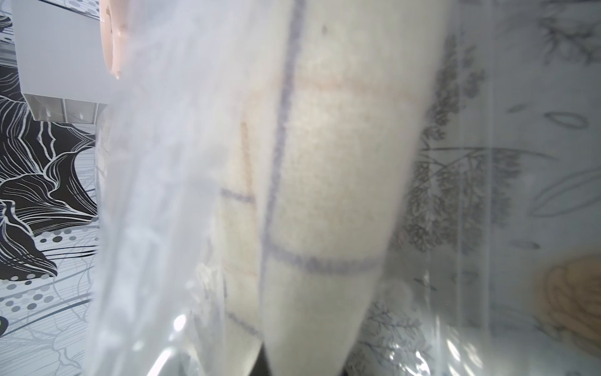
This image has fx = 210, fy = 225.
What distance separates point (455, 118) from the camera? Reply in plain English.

It's about 0.08 m away.

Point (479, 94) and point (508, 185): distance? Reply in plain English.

Looks like 0.03 m.

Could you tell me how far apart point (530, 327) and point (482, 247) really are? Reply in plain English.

Around 0.03 m.

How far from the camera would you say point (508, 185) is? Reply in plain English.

Estimated at 0.07 m.

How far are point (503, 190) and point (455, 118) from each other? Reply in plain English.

The distance is about 0.03 m.

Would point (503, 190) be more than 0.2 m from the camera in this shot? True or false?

False

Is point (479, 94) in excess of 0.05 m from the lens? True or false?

True

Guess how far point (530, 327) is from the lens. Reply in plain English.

Roughly 0.07 m.

